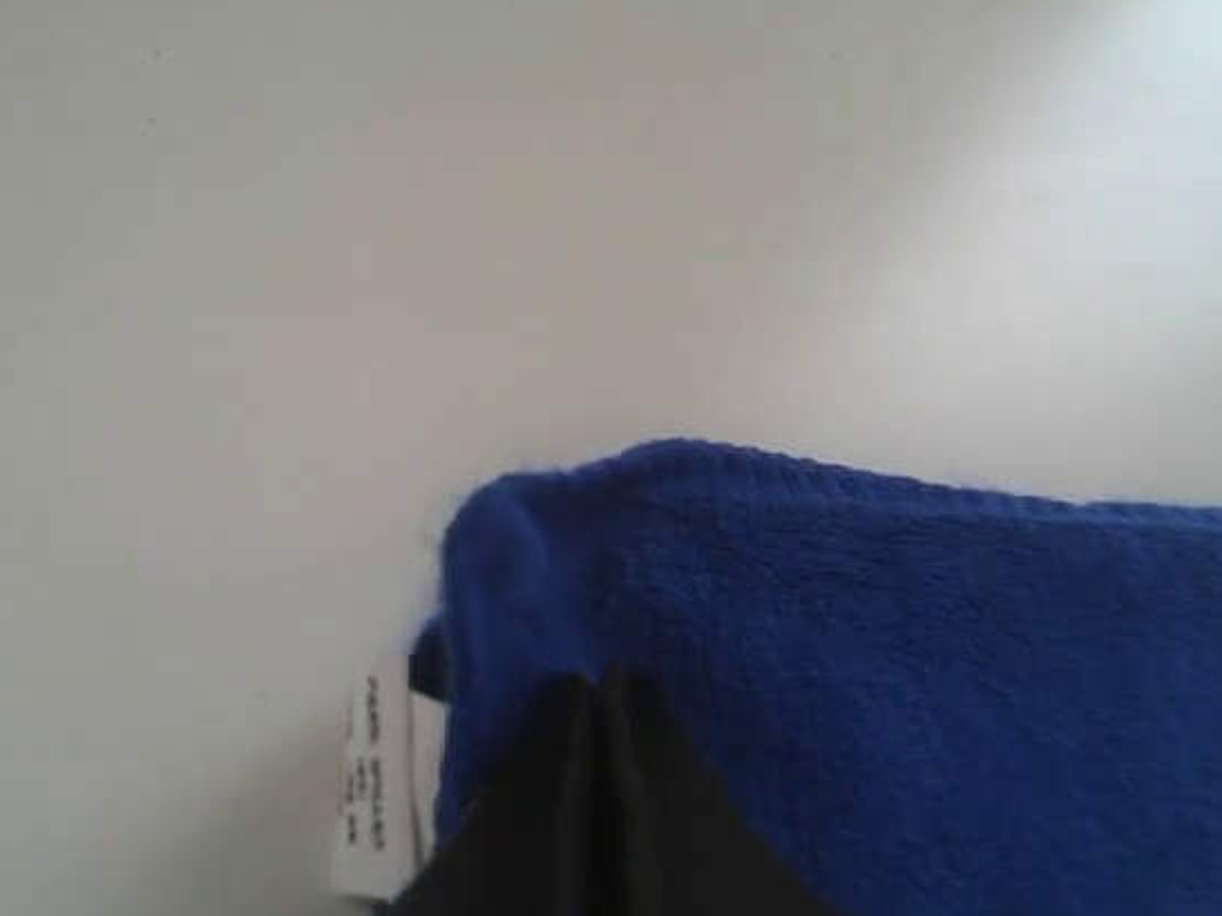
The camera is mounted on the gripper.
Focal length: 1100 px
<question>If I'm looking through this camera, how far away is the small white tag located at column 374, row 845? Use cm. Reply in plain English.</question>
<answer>The depth of the small white tag located at column 374, row 845 is 13.5 cm.</answer>
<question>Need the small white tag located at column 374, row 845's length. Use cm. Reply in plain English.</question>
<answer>Taking its longest dimension, the small white tag located at column 374, row 845 measures about 2.8 cm.</answer>
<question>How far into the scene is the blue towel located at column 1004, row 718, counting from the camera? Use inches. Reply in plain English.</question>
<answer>From where the picture was taken, the blue towel located at column 1004, row 718 is about 5.9 in away.</answer>
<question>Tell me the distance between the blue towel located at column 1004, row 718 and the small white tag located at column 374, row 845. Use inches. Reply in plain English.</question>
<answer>The blue towel located at column 1004, row 718 and the small white tag located at column 374, row 845 are 3.3 in apart.</answer>
